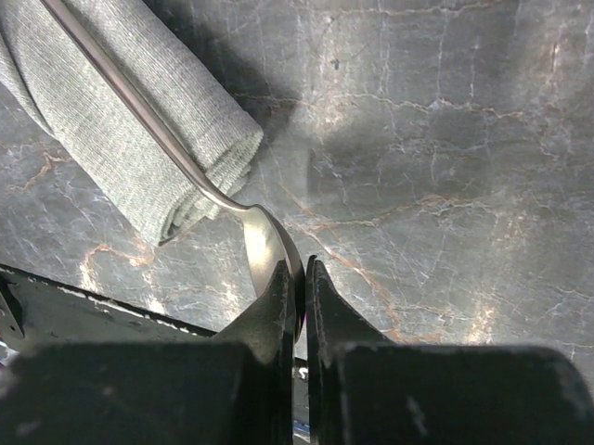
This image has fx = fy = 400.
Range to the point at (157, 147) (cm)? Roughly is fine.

17 cm

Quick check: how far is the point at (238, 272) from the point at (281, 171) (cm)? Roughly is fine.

7 cm

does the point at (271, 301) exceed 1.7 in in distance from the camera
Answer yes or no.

Yes

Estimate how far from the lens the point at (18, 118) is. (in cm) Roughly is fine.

24 cm

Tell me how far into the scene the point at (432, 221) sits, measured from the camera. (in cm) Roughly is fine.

17 cm

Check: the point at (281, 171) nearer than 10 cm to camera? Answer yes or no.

No

